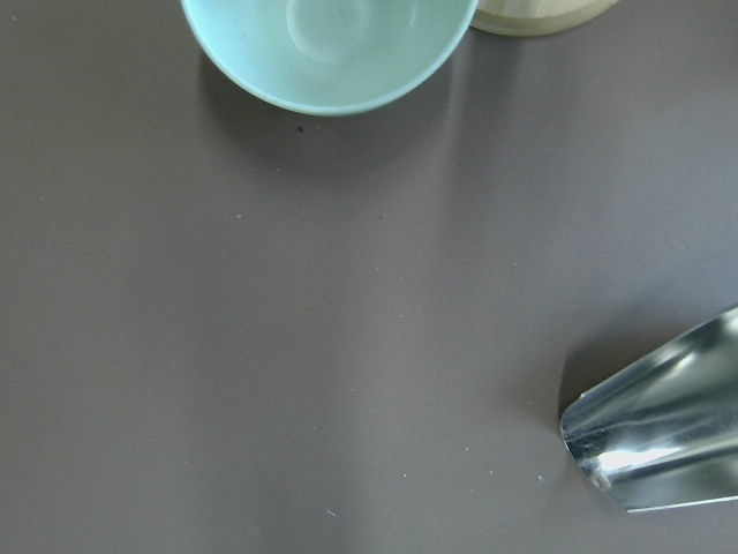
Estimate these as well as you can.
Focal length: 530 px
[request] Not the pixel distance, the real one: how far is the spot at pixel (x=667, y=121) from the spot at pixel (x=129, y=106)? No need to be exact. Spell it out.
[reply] twenty-nine centimetres
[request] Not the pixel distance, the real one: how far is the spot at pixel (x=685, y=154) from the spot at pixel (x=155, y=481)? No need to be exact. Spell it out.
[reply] thirty-five centimetres
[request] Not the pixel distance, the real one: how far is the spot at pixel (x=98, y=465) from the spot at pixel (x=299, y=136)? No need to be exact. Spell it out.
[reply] twenty-two centimetres
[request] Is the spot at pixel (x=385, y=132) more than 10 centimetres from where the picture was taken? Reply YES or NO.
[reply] YES
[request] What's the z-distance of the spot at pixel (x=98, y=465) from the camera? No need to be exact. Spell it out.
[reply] thirty-one centimetres
